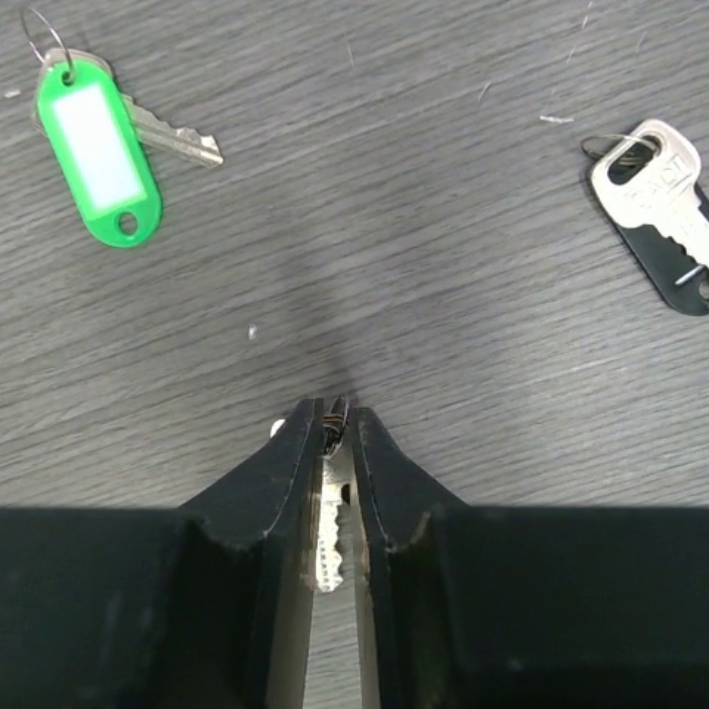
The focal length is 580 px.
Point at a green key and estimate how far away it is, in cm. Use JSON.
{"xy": [80, 107], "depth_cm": 14.9}
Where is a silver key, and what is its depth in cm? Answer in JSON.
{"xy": [658, 198], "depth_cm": 14.0}
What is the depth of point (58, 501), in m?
0.168
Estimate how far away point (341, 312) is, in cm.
15.5
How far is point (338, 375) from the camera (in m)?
0.157
